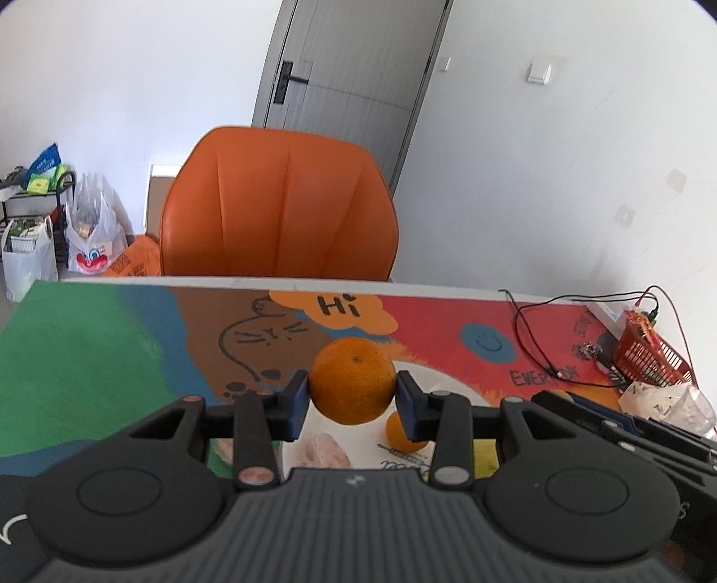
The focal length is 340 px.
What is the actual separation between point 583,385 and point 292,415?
504 mm

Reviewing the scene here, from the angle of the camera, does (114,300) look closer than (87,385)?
No

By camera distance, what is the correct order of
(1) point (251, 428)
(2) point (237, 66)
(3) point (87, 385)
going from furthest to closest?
(2) point (237, 66) > (3) point (87, 385) > (1) point (251, 428)

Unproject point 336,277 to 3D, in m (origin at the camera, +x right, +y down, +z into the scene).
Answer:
(-0.039, -0.045, 0.709)

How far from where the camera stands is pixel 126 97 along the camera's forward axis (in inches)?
44.92

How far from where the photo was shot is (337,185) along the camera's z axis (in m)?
0.66

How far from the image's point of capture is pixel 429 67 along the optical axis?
1509 millimetres

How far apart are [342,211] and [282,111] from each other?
3.839 ft

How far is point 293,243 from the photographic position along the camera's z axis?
691 mm

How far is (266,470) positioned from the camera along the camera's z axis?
6.1 centimetres

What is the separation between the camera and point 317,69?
1396 mm

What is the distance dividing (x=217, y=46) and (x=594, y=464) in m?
1.82

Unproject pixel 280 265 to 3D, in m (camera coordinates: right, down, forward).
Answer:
(-0.158, -0.073, 0.703)

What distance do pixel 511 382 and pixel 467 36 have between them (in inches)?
66.39

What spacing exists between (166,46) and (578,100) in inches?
69.39

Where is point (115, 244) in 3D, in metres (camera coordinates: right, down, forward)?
(-1.223, -0.280, 1.367)

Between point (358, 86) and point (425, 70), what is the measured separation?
0.41 metres

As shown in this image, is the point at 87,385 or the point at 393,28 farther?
the point at 393,28

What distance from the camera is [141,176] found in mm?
1424

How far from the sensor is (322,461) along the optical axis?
211mm

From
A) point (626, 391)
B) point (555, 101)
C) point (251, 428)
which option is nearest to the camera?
point (251, 428)

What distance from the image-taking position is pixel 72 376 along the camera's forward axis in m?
0.22

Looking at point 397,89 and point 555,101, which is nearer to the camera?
point 555,101
